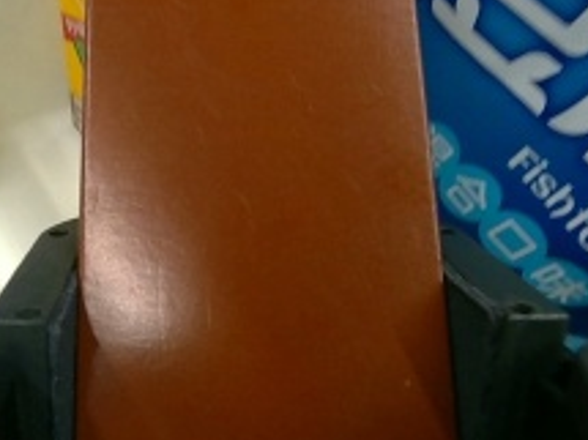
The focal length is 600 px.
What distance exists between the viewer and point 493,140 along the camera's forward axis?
15.4 cm

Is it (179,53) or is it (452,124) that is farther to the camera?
(452,124)

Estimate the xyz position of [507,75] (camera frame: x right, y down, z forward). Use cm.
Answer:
(4.8, -3.4, 14.7)

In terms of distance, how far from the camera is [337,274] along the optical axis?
0.08 m

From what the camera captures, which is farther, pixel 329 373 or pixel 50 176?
pixel 50 176

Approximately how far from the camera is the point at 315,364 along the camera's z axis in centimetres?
8.0

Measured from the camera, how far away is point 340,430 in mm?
80

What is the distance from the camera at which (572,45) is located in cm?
13.7

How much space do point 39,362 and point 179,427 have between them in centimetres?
2.1

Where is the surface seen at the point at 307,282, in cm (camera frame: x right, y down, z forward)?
(0.2, 0.8, 8.2)

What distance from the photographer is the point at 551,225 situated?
0.15m

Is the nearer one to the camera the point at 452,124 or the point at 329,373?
the point at 329,373

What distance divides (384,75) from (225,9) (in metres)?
0.03

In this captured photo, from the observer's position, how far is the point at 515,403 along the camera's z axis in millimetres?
77

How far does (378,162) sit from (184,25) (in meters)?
0.03

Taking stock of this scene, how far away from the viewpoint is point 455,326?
0.08 metres

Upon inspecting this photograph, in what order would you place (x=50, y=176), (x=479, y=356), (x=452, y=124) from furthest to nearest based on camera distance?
(x=50, y=176) → (x=452, y=124) → (x=479, y=356)

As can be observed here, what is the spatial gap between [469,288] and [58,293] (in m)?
0.05

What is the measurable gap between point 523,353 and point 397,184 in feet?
0.09

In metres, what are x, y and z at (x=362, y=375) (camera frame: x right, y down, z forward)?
(0.009, 0.021, 0.081)

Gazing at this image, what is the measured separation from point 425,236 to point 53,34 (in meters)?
0.19

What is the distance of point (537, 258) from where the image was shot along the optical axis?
156 millimetres

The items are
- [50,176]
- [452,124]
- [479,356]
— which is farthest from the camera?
[50,176]
